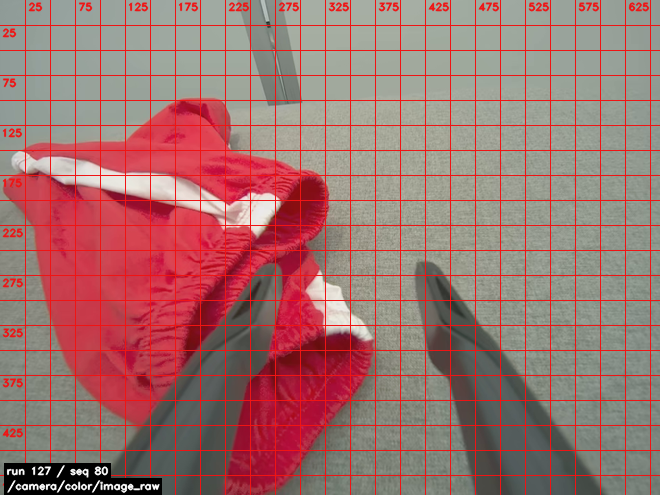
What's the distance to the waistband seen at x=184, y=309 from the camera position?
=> Close to 124 mm.
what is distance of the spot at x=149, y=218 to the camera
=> I'd say 194 mm.
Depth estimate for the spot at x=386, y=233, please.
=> The camera is 204 mm from the spot at x=386, y=233.
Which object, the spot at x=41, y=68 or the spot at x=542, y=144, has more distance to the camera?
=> It's the spot at x=41, y=68.
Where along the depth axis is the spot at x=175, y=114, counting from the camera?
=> Roughly 277 mm.
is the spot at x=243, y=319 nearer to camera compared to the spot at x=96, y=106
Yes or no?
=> Yes.
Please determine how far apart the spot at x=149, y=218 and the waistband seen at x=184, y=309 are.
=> About 95 mm.
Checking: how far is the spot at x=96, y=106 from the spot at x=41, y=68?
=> I'd say 127 mm.
